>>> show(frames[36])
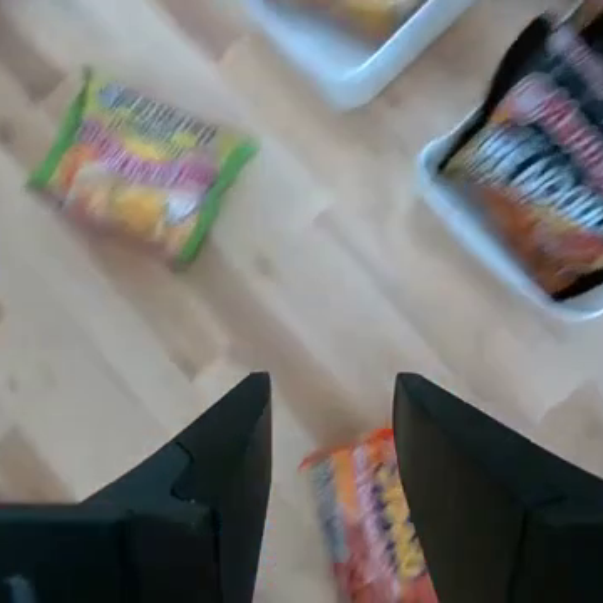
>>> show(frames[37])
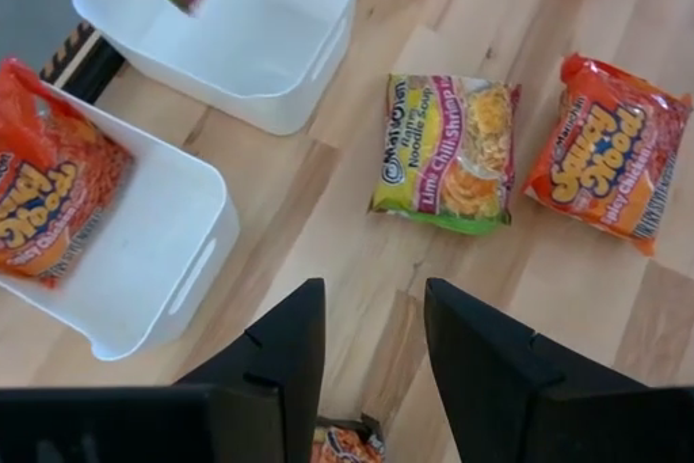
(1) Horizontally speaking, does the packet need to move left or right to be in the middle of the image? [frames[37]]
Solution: right
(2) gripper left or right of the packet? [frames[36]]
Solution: right
